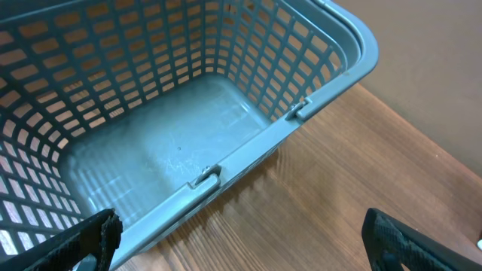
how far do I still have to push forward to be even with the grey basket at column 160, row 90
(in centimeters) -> around 40.1 centimetres
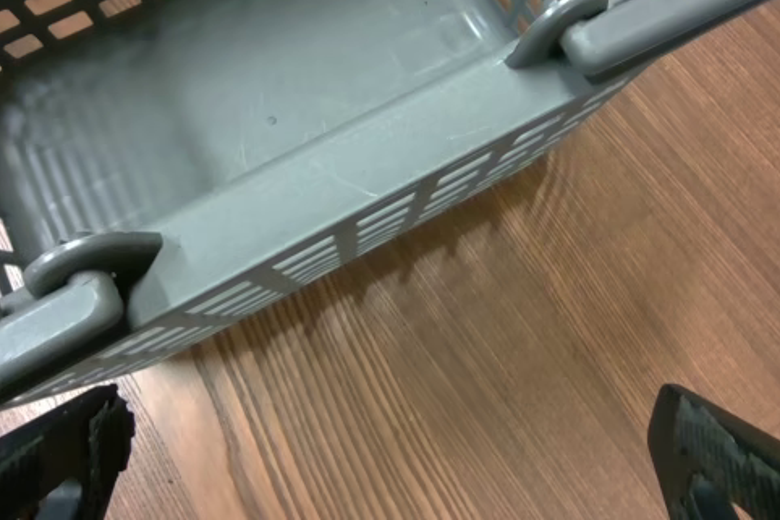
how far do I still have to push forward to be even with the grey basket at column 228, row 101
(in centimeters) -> around 30.2 centimetres
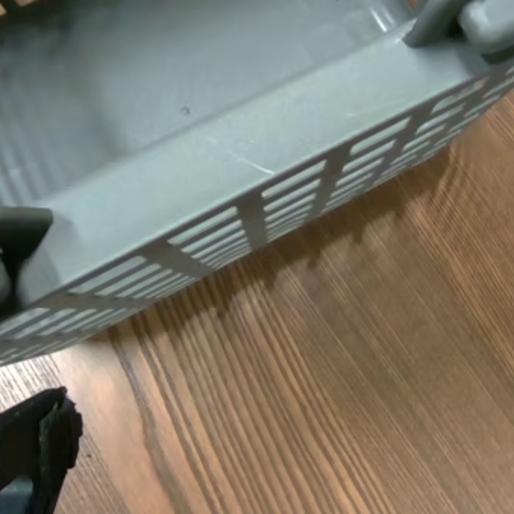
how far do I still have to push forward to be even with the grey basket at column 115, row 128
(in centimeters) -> around 27.9 centimetres
